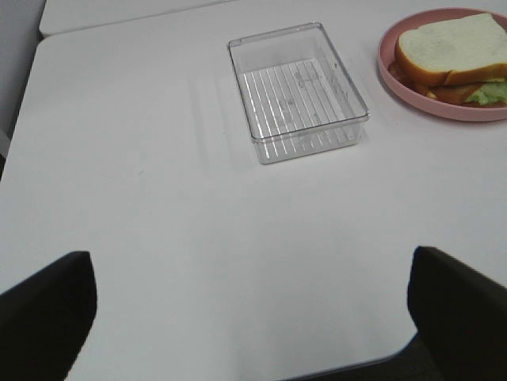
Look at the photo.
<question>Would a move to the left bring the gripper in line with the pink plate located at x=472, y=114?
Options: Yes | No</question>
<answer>No</answer>
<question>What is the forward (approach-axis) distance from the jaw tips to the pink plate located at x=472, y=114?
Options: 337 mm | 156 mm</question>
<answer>337 mm</answer>
